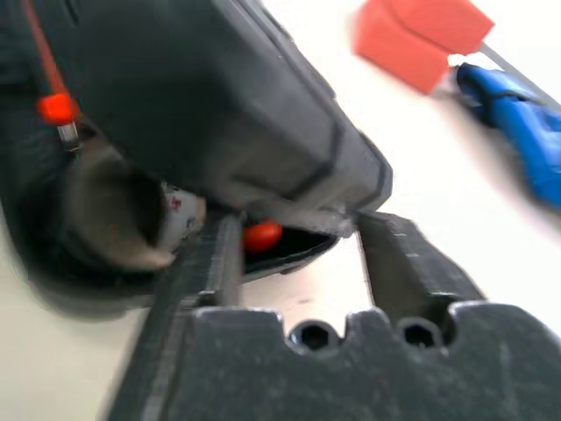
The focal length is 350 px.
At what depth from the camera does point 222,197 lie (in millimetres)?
100

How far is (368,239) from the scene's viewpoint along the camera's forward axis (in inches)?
4.04

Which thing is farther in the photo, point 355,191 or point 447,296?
point 355,191

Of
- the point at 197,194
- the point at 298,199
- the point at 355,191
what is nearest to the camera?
the point at 197,194

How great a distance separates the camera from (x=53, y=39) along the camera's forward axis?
0.261ft

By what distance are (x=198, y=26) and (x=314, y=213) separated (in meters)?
0.076

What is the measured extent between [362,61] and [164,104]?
397 millimetres

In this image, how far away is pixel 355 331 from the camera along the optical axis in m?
0.055

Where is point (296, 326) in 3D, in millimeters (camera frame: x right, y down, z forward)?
(4, 21, 62)

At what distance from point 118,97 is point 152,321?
5.1 centimetres

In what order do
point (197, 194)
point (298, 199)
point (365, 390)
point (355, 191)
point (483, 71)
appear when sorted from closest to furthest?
point (365, 390)
point (197, 194)
point (298, 199)
point (355, 191)
point (483, 71)

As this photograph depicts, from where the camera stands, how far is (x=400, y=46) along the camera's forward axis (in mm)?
400

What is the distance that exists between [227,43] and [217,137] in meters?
0.021

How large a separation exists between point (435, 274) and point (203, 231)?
5.7cm

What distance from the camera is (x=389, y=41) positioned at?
399 mm

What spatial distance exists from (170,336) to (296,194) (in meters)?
0.065

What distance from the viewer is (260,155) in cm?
9.3

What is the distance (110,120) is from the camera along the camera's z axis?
8.1 cm

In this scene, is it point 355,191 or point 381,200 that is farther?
point 381,200

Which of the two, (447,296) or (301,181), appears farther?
(301,181)

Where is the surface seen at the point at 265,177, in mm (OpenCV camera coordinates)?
(-3, -9, 101)

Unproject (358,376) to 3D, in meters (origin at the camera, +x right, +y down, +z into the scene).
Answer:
(0.011, 0.023, 0.048)

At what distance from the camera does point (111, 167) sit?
134 mm
